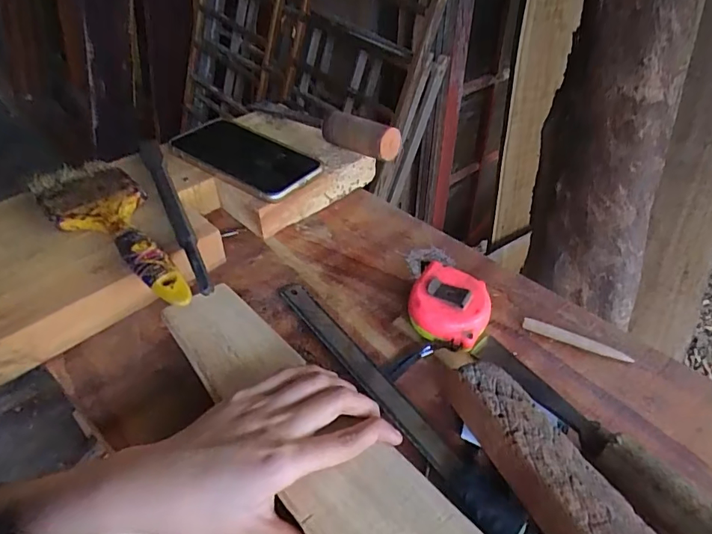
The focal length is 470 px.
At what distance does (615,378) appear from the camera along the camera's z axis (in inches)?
13.79

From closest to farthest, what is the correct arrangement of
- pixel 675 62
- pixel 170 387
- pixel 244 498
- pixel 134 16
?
pixel 244 498, pixel 170 387, pixel 675 62, pixel 134 16

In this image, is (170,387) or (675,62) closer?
(170,387)

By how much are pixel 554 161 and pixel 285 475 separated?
1.108 meters

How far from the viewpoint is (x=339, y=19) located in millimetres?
1279

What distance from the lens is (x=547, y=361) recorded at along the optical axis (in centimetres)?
36.3

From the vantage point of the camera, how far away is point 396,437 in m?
0.290

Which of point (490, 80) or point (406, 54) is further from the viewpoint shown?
point (490, 80)

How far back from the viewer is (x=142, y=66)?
1735mm

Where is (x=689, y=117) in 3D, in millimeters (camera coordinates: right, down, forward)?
(713, -321, 941)

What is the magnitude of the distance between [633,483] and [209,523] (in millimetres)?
242

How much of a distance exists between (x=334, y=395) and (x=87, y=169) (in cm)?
32.2

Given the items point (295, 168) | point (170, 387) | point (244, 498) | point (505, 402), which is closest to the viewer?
point (244, 498)

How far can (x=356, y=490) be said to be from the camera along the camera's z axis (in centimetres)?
26.9

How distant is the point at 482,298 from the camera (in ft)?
1.201

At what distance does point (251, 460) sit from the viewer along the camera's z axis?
254 millimetres

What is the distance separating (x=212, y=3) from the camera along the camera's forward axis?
160.4 centimetres

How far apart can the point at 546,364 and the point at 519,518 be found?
0.129 metres

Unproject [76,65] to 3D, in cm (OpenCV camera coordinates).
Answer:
(-126.4, -91.9, 225.0)

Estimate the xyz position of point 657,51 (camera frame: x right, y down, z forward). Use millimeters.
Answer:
(561, -401, 824)

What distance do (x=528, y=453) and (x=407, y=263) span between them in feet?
0.683

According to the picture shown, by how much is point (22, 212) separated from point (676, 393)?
54.7cm

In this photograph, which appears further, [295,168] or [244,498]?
[295,168]
